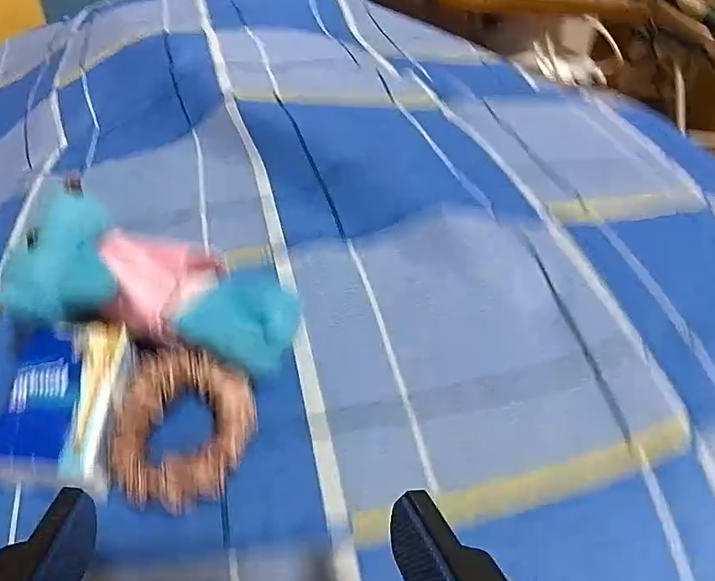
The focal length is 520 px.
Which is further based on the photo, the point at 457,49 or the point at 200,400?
the point at 457,49

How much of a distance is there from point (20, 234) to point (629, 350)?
1.238ft

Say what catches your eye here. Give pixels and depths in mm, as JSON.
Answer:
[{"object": "cloth", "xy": [498, 274], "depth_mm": 267}, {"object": "plush toy", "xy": [70, 265], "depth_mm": 204}, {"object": "scrunchie", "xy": [184, 433], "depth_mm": 202}, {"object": "packet", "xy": [45, 408], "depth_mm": 180}]

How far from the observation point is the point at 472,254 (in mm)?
274

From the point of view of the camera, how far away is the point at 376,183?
0.306m

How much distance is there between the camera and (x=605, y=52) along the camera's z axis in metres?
0.883

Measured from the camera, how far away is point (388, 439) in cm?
20.5

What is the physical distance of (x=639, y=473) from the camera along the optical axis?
19.2 cm

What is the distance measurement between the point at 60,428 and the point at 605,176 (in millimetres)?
385

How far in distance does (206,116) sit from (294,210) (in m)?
0.127

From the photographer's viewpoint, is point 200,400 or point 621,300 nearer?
point 200,400

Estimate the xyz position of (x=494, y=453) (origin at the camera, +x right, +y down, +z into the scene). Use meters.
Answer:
(0.059, 0.064, 0.201)

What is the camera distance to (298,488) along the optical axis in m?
0.189

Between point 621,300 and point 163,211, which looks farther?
point 163,211

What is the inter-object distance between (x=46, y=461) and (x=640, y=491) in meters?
0.247

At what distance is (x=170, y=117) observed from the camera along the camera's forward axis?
1.280 feet

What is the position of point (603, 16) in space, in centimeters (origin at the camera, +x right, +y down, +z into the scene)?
(47.6, -50.3, 77.3)

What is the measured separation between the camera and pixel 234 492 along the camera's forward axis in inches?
7.32
